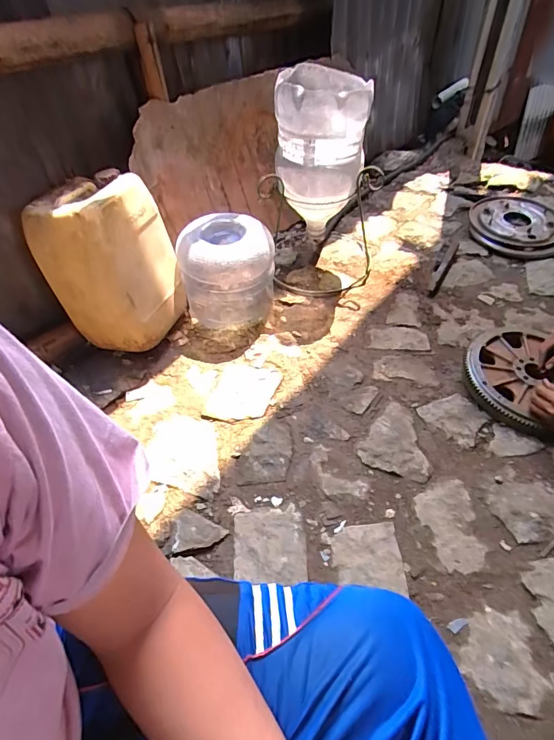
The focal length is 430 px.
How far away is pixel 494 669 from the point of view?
70.7 cm

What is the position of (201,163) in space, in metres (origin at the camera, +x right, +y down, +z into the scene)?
(-0.223, -0.607, 1.265)

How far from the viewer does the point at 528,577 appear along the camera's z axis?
786mm

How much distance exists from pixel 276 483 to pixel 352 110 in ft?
2.857

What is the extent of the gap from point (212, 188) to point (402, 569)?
3.829 feet

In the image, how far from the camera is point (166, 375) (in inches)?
44.90

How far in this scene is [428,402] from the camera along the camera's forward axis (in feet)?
3.429

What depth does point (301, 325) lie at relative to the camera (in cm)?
125.0

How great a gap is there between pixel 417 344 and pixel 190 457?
26.54 inches

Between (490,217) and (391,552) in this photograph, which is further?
(490,217)

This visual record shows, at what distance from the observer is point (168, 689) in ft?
1.158

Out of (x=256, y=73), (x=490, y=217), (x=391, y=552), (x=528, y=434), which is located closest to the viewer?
(x=391, y=552)

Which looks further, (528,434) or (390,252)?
(390,252)

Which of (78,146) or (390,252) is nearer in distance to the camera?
(78,146)

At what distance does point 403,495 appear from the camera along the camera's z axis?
907 millimetres

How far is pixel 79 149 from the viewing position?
1.017 metres

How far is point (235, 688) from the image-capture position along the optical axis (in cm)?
36.7

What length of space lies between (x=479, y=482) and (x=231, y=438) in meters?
0.550

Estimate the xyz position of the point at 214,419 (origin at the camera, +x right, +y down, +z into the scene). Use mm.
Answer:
(-153, 121, 1047)

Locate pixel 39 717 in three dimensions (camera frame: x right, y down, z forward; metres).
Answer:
(-0.151, 0.221, 0.273)

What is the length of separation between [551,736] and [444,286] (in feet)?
3.449

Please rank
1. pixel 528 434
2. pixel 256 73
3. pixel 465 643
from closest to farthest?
1. pixel 465 643
2. pixel 528 434
3. pixel 256 73

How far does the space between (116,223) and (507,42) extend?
1.713 metres
